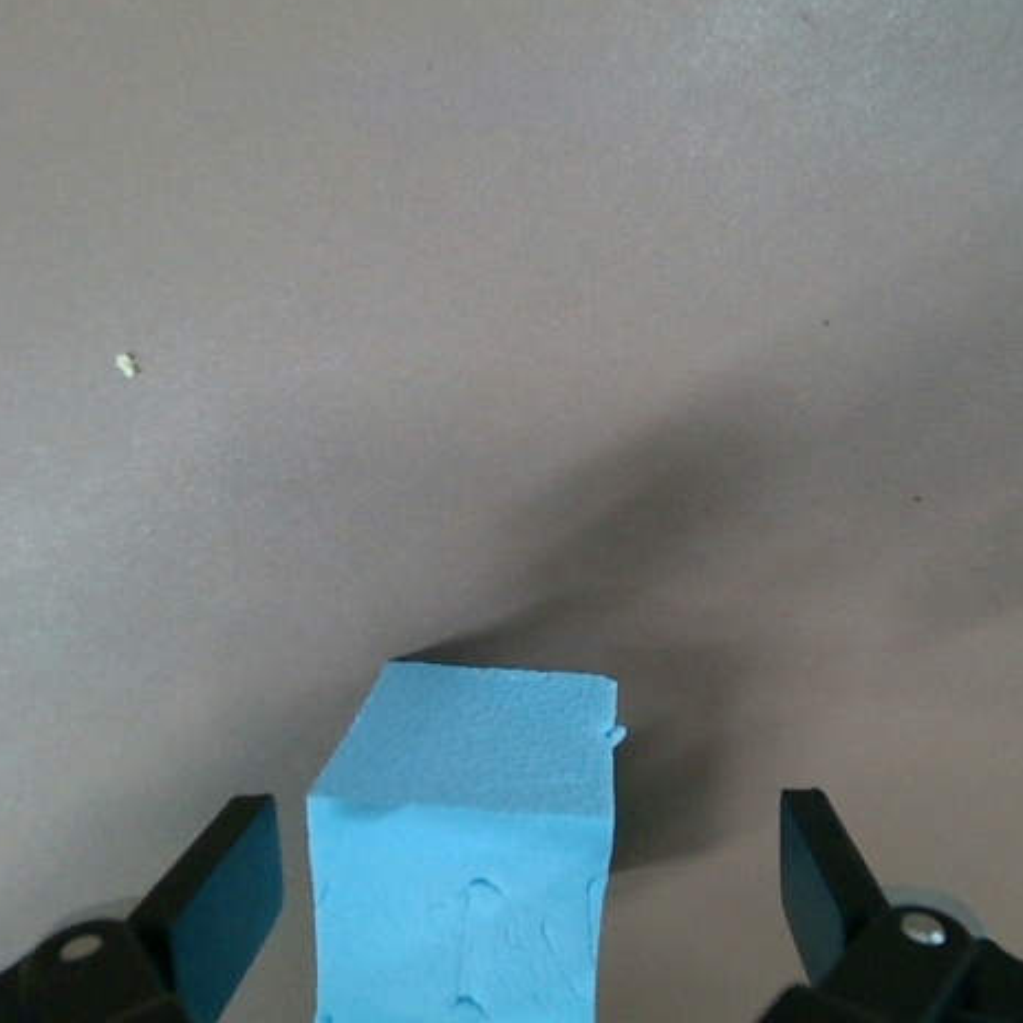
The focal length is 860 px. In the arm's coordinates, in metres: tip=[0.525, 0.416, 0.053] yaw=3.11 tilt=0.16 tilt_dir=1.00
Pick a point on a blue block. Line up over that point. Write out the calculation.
Blue block: at (461, 808)
Going straight down, the gripper lands at: (531, 807)
Gap right in the image ≈ -0.011 m
Gap up in the image ≈ 0.006 m
Image right, in the arm's axes = (cos(yaw), sin(yaw)) = (cos(3.11), sin(3.11)) = (-1.000, 0.032)
Image up, in the arm's axes = (-sin(yaw), cos(yaw)) = (-0.032, -1.000)
Move = gap right * image right + gap up * image up = -0.011 * (-1.000, 0.032) + 0.006 * (-0.032, -1.000) = (0.011, -0.006) m
Target = tip + move = (0.525, 0.416) + (0.011, -0.006) = (0.536, 0.410) m
Length of the move = sqrt(0.011^2 + (-0.006)^2) = 0.013 m
Lined up before moving (within 0.02 m)? 0.013 < 0.02, so yes
